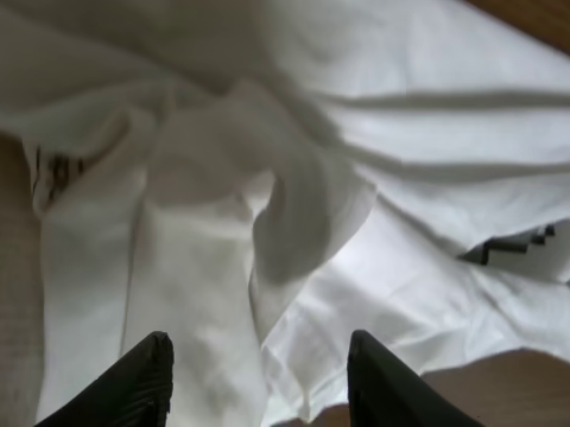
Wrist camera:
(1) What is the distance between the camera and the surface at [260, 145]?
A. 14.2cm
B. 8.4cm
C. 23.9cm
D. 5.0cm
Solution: A
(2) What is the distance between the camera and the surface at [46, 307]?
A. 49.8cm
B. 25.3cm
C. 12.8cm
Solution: C
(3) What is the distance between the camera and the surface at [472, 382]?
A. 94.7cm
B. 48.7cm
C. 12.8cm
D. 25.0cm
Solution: D
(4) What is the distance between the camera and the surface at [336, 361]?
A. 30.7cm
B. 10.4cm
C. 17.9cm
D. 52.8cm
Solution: C
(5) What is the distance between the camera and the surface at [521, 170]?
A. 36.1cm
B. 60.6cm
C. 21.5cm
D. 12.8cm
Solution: C
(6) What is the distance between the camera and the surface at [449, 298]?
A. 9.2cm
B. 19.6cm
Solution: B
